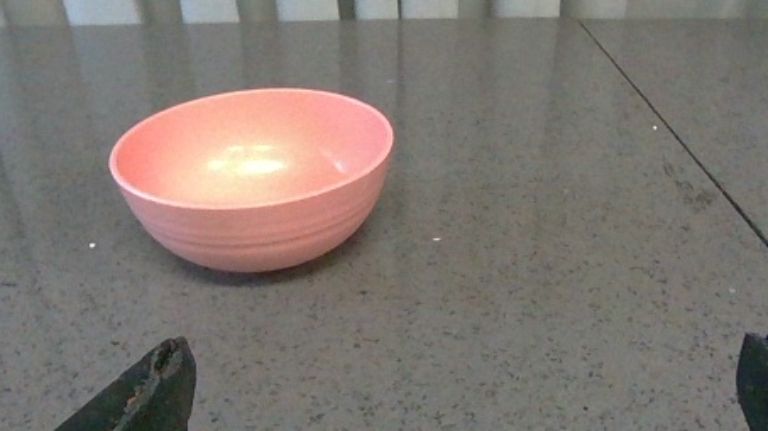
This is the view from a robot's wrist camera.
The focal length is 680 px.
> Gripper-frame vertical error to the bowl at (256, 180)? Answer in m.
down by 0.121 metres
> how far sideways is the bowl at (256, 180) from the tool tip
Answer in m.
left by 0.090 metres
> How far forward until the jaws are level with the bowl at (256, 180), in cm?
27.8 centimetres
